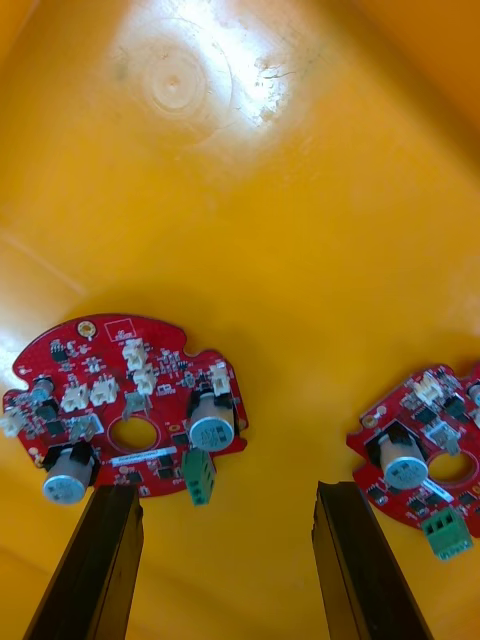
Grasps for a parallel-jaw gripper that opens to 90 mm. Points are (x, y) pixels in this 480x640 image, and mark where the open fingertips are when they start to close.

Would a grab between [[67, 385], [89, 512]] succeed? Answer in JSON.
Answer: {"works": true}

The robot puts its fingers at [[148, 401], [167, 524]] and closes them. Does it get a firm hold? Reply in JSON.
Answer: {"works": false, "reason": "misses"}

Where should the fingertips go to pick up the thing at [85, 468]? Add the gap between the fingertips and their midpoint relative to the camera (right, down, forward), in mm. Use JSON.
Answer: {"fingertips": [[16, 451], [123, 456]], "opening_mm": 43, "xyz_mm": [-65, 58, 158]}

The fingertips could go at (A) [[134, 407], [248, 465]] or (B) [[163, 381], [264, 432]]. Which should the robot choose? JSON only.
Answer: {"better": "B", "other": "slips"}

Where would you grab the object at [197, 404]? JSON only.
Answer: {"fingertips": [[155, 382], [268, 436]]}

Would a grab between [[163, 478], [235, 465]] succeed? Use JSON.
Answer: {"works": true}

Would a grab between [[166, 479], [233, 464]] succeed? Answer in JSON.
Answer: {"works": true}

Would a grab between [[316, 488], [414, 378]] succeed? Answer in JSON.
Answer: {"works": false, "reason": "slips"}

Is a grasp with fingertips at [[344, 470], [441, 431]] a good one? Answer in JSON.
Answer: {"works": true}

